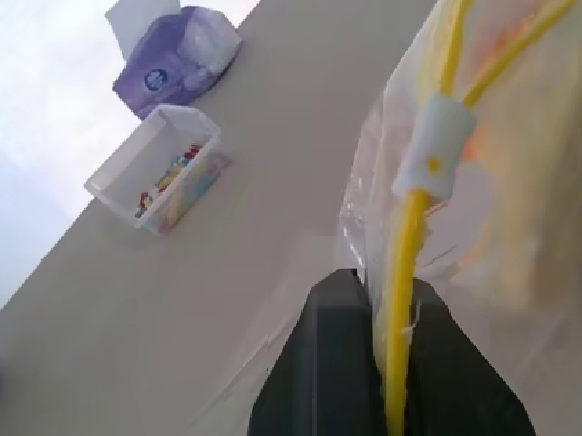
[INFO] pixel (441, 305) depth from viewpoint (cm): 7.2
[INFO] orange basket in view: no
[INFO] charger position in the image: charger not visible
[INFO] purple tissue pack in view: yes
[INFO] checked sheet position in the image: not in view
